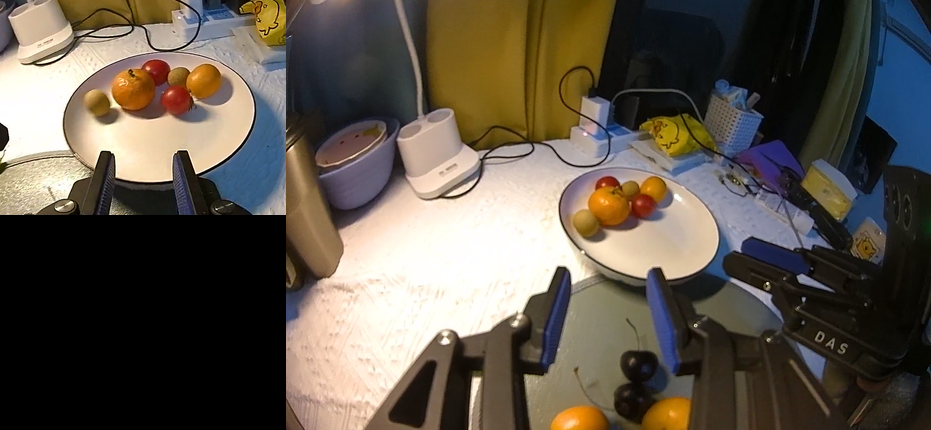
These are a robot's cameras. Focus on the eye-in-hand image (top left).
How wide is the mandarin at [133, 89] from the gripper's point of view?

approximately 0.043 meters

